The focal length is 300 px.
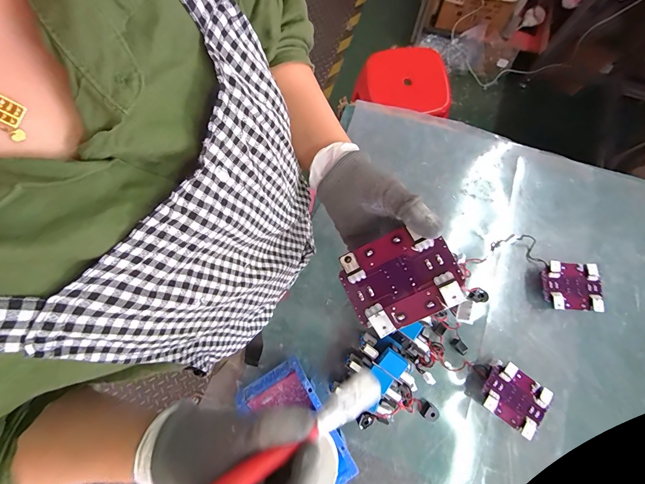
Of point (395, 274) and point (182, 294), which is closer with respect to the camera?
point (182, 294)

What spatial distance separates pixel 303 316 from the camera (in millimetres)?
547

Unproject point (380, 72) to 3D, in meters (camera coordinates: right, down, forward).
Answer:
(0.211, -0.619, 1.103)

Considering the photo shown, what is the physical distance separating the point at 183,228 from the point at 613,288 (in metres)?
0.724

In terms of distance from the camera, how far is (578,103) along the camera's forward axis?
4.838ft

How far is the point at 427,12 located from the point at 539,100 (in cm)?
73.3

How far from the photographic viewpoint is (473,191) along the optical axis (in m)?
0.614

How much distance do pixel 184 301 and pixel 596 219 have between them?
2.435 ft

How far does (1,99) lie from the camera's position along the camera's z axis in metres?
0.121

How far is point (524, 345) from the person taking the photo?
1.751 feet

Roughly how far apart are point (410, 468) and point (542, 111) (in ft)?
6.039

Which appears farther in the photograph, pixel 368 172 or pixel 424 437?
pixel 424 437

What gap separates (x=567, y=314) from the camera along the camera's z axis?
54.1 cm

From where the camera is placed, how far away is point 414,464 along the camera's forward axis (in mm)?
484

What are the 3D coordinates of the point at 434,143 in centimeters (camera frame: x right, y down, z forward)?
(23.9, -21.0, 64.5)

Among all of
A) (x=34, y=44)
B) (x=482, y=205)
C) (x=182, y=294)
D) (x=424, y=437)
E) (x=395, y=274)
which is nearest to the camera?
(x=34, y=44)

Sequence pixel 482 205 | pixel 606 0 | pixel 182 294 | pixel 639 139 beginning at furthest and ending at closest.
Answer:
pixel 639 139 > pixel 606 0 > pixel 482 205 > pixel 182 294

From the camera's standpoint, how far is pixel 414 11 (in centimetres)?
156.8

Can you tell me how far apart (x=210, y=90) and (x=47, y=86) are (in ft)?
0.253

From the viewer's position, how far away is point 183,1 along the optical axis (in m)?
0.159

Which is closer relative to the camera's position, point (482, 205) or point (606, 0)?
point (482, 205)

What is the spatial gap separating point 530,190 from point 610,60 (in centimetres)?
132.5

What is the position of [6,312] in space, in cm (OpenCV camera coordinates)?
(-14.1, 3.1, 13.5)
